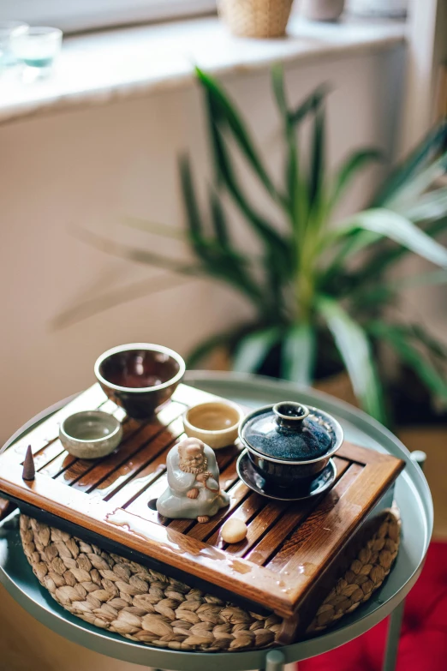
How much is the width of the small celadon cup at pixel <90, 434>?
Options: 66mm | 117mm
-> 66mm
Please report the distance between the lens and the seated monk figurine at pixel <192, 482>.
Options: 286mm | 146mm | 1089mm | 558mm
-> 1089mm
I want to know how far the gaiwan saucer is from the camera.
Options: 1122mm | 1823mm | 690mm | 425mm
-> 1122mm
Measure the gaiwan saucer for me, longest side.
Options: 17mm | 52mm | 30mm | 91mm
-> 91mm
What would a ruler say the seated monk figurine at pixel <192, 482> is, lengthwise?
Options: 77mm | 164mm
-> 77mm
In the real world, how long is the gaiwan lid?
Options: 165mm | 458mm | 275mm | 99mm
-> 99mm
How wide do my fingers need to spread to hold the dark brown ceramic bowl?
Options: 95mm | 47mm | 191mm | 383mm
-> 95mm
